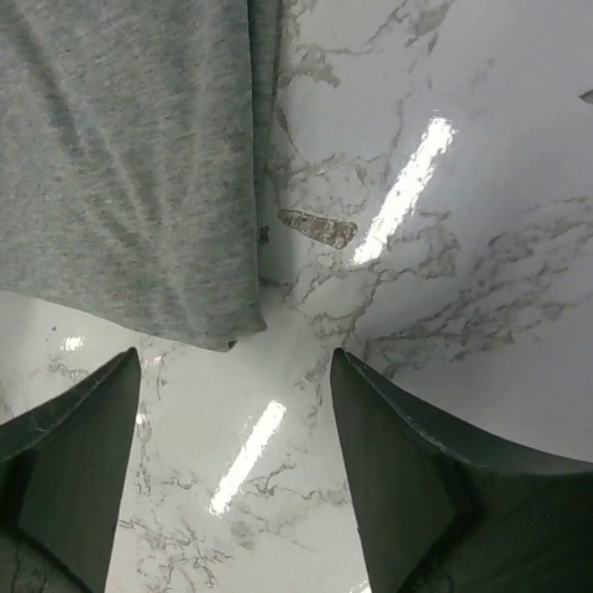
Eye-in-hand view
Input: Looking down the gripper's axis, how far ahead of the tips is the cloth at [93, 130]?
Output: 2.9 in
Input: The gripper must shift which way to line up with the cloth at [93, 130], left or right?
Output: left
